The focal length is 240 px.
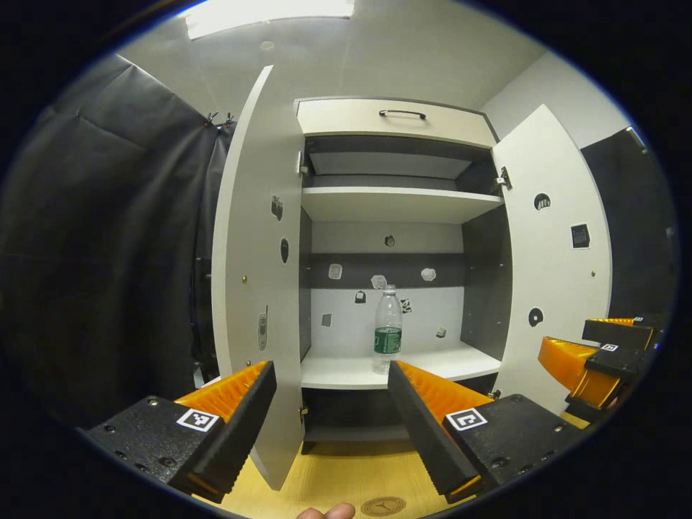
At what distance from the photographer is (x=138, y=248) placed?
45.7cm

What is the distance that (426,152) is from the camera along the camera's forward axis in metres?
0.518

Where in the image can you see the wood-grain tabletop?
(340,476)

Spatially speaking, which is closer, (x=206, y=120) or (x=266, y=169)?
(x=266, y=169)

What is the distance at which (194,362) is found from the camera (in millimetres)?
601

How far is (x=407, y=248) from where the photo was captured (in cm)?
68.3

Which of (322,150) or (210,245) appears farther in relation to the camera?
(210,245)

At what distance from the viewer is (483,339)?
523mm

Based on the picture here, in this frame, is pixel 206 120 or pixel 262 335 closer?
pixel 262 335

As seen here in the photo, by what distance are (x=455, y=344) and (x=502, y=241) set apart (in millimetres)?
395

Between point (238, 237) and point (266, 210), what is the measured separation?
8.0 centimetres

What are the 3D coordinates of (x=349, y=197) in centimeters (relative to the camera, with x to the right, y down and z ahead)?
(0.8, -15.3, 48.9)

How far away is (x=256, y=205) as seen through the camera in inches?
8.85

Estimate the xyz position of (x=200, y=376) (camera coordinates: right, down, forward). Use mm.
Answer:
(-523, 485, 610)

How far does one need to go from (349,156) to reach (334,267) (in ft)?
1.194

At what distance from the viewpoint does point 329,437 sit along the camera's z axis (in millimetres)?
393

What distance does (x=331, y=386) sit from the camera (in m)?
0.402

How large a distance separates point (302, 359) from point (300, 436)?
0.764ft

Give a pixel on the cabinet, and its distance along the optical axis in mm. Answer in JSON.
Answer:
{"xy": [396, 120], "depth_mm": 446}
